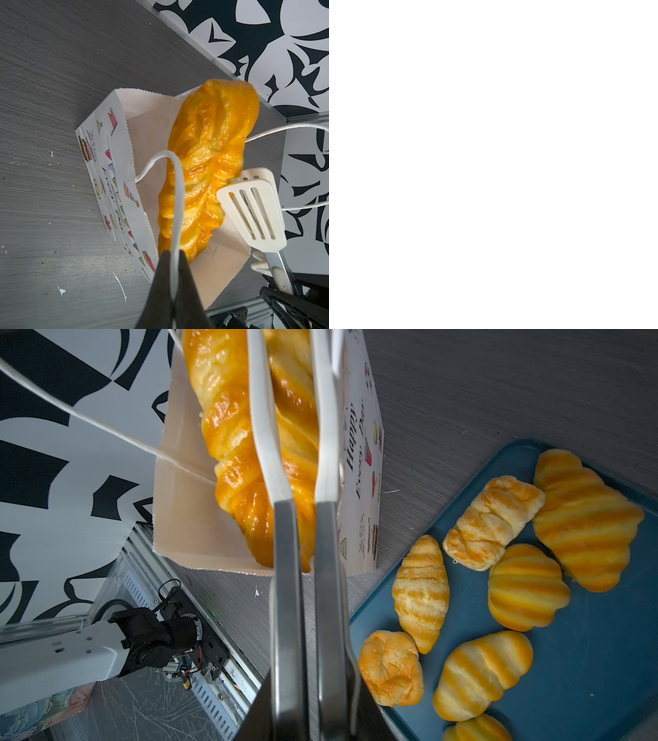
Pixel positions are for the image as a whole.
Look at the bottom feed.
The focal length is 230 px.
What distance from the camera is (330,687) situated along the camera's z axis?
67 millimetres

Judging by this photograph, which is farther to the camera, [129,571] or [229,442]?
[129,571]

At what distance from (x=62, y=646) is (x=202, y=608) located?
0.705ft

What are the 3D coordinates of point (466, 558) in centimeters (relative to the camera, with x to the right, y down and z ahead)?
(18.2, 2.4, 27.4)

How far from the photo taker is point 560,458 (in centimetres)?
26.7

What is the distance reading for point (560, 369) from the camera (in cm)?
29.7

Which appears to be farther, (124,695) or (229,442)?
(124,695)

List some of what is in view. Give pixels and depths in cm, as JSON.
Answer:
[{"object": "lattice pastry", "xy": [493, 521], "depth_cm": 26.5}]

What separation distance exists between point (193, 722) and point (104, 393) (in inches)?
23.97

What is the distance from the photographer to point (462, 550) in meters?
0.276

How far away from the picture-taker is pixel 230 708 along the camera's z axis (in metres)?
0.424

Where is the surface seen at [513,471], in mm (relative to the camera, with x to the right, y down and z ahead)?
(262, -81, 301)

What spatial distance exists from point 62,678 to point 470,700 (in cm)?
47.8

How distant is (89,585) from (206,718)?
453mm

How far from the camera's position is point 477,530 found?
0.893ft

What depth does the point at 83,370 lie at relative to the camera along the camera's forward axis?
390 mm

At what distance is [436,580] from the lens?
28.6 cm

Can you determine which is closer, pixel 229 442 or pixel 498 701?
pixel 229 442
